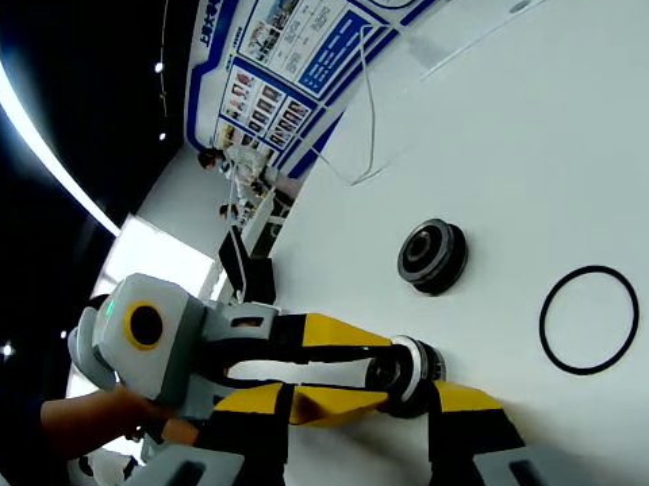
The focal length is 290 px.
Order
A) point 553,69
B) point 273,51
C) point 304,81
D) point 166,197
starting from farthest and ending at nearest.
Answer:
point 166,197 > point 304,81 > point 273,51 > point 553,69

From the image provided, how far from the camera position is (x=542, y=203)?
0.111 meters

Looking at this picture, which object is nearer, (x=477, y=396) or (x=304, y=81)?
(x=477, y=396)

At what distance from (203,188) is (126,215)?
1375 millimetres

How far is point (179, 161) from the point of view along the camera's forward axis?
164.16 inches

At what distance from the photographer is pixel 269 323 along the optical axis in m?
0.160

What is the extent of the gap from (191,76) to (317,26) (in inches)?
70.14

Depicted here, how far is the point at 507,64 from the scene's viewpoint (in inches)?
7.58

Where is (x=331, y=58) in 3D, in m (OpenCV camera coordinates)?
(0.018, -1.605, 2.118)

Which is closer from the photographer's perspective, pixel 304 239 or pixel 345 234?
pixel 345 234

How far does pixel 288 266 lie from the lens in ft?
1.618

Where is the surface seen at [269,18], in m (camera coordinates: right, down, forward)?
(-0.536, -1.919, 1.860)

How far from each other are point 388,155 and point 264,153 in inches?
143.86

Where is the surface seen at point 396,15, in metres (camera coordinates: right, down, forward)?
(0.464, -1.684, 1.557)

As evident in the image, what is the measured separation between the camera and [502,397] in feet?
0.280

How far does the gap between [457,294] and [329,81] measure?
8.865 feet

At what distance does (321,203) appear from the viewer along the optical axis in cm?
51.8

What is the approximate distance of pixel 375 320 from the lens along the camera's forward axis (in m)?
0.195

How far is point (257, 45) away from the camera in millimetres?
2162

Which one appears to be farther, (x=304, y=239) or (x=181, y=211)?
(x=181, y=211)

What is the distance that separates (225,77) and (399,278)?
129.21 inches

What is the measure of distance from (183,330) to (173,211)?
4.607 meters

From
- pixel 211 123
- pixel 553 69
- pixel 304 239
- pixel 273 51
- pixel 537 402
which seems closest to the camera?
pixel 537 402
